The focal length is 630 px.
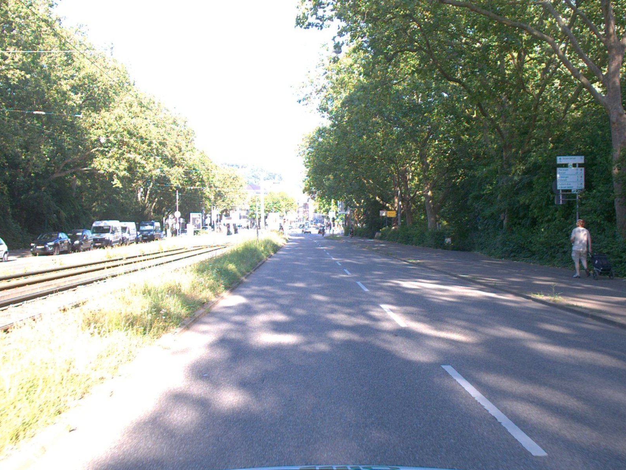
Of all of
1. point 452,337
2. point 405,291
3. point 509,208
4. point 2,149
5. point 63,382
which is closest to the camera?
point 63,382

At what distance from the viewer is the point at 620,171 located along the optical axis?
18970 mm

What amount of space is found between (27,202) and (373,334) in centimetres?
5014

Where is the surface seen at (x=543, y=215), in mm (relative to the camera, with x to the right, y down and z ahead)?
(10176, -807, 27822)

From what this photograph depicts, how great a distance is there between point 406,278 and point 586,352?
1173 centimetres

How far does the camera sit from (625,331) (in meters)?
9.82

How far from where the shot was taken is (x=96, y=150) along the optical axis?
5895 centimetres

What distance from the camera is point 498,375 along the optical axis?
21.9 ft

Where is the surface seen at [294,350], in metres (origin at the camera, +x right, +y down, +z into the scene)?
(-0.23, 1.39, 8.00)

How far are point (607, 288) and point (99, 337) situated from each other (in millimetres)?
12155

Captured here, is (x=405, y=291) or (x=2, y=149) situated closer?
(x=405, y=291)

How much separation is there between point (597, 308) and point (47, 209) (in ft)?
171

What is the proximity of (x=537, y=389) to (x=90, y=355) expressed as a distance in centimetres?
444

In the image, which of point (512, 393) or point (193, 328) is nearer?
point (512, 393)

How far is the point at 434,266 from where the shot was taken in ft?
83.8

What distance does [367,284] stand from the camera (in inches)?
684

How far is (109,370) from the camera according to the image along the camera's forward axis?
6.23m

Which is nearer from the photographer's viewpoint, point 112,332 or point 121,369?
point 121,369

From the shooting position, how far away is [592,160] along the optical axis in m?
23.6

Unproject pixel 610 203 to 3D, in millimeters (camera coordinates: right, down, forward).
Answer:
(10119, -1011, 21446)

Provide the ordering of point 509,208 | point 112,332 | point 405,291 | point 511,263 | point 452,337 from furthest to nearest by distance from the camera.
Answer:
point 509,208 → point 511,263 → point 405,291 → point 452,337 → point 112,332

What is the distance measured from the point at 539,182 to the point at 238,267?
43.6 feet

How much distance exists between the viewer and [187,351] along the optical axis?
26.0 ft
